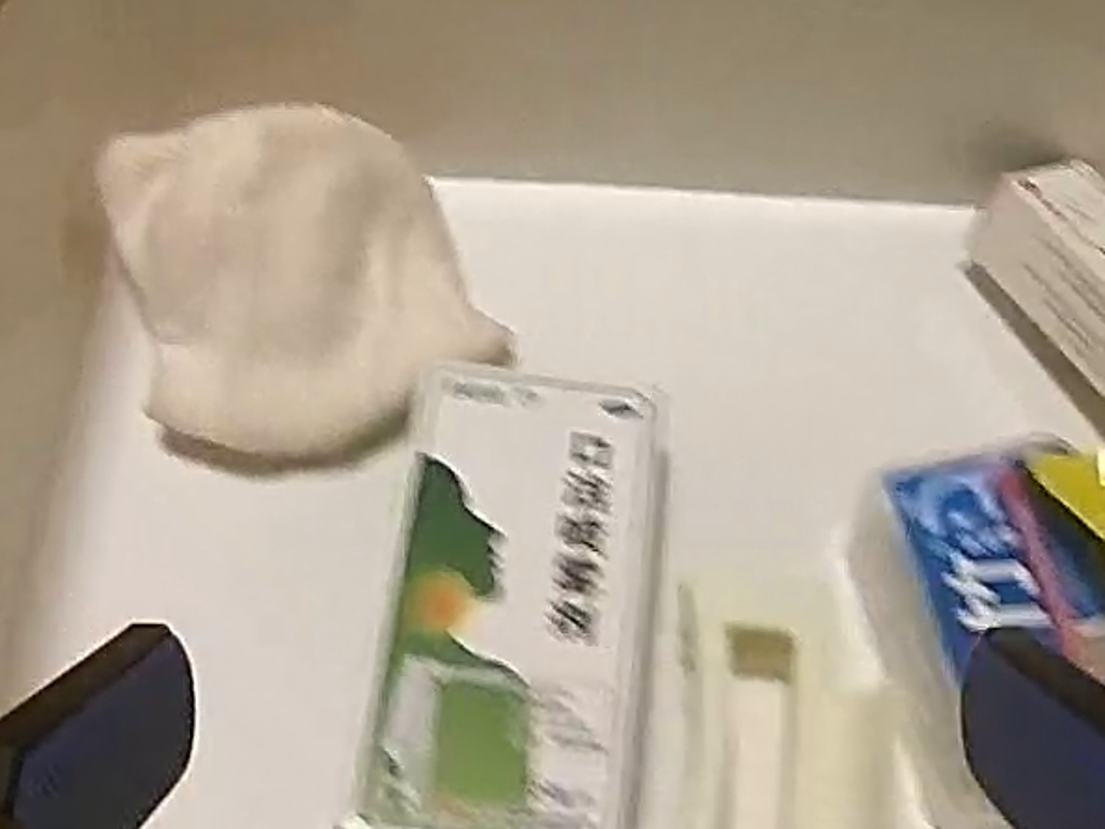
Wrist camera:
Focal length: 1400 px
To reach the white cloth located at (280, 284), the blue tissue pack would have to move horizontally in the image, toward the left.
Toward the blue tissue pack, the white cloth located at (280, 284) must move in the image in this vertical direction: down.
